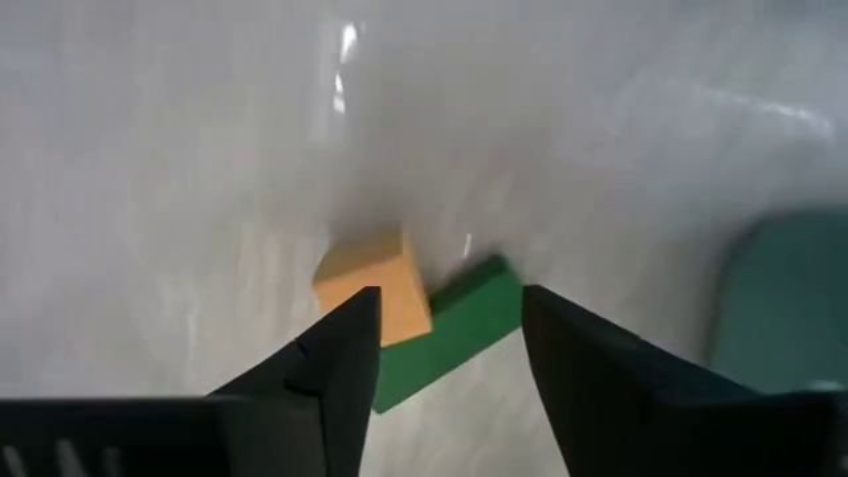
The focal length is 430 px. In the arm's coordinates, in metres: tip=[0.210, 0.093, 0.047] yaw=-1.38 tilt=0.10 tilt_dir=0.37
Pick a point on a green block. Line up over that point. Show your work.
Green block: at (475, 306)
Where the gripper would land: (452, 245)
Gap right in the image ≈ 0.008 m
Gap up in the image ≈ -0.019 m
Image right, in the arm's axes = (cos(yaw), sin(yaw)) = (cos(-1.38), sin(-1.38)) = (0.190, -0.982)
Image up, in the arm's axes = (-sin(yaw), cos(yaw)) = (0.982, 0.190)
Move = gap right · image right + gap up · image up = 0.008 · (0.190, -0.982) + (-0.019) · (0.982, 0.190) = (-0.017, -0.011) m
New position = tip + move = (0.210, 0.093) + (-0.017, -0.011) = (0.193, 0.082) m
Length of the move = √((-0.017)² + (-0.011)²) = 0.02025 m
Lined up before moving (within 0.02 m)? 0.02025 ≥ 0.02, so no
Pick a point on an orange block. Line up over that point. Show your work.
Orange block: at (372, 263)
Where the gripper would land: (452, 245)
Gap right in the image ≈ -0.026 m
Gap up in the image ≈ 0.004 m
Image right, in the arm's axes = (cos(yaw), sin(yaw)) = (cos(-1.38), sin(-1.38)) = (0.190, -0.982)
Image up, in the arm's axes = (-sin(yaw), cos(yaw)) = (0.982, 0.190)
Move = gap right · image right + gap up · image up = -0.026 · (0.190, -0.982) + 0.004 · (0.982, 0.190) = (-0.001, 0.026) m
New position = tip + move = (0.210, 0.093) + (-0.001, 0.026) = (0.209, 0.119) m
Length of the move = √((-0.001)² + 0.026²) = 0.026 m
Lined up before moving (within 0.02 m)? 0.026 ≥ 0.02, so no
